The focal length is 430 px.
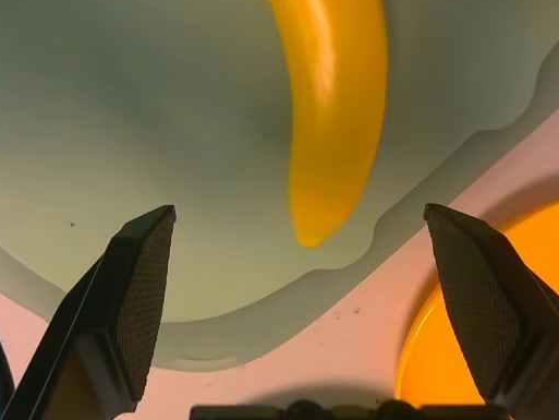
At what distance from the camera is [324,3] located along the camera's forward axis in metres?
0.148

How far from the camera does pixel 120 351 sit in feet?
0.264

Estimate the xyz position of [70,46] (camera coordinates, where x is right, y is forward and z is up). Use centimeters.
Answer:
(-7.9, 15.7, 6.2)

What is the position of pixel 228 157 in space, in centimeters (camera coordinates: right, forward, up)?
(-2.2, 18.4, 2.3)

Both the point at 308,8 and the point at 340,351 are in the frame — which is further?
the point at 340,351

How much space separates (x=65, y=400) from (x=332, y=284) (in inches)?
6.37

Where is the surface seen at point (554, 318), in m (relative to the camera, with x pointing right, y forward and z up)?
(0.051, 0.081, -0.020)

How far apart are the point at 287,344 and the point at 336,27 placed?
0.517 ft

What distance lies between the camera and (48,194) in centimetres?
17.6

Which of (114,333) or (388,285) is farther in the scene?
(388,285)

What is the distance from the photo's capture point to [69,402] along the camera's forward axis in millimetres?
71

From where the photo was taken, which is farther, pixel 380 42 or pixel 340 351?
pixel 340 351

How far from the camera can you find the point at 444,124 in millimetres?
196

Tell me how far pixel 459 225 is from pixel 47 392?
0.097 m

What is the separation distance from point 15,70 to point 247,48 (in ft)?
0.292

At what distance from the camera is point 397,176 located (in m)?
0.202

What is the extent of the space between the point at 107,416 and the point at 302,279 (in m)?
0.136

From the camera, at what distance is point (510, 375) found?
0.283 feet

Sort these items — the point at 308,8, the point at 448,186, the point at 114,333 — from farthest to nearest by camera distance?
the point at 448,186, the point at 308,8, the point at 114,333

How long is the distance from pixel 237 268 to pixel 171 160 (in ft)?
0.198

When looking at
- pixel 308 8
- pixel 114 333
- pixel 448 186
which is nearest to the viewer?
pixel 114 333

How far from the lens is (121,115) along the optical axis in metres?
0.169

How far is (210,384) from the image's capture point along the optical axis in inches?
9.10
